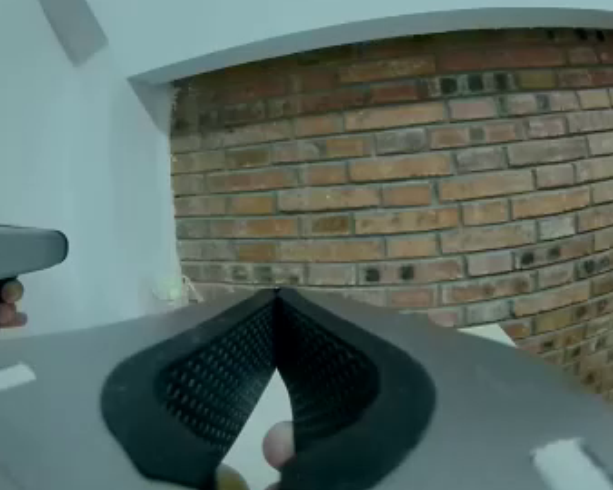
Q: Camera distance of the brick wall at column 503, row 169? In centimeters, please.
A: 54.2
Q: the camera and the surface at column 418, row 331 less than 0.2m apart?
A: yes
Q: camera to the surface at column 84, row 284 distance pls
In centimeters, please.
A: 58.4
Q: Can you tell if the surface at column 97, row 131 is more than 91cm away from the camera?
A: no
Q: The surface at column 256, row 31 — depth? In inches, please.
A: 16.2
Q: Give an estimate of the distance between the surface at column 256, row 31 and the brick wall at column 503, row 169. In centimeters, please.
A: 61.7
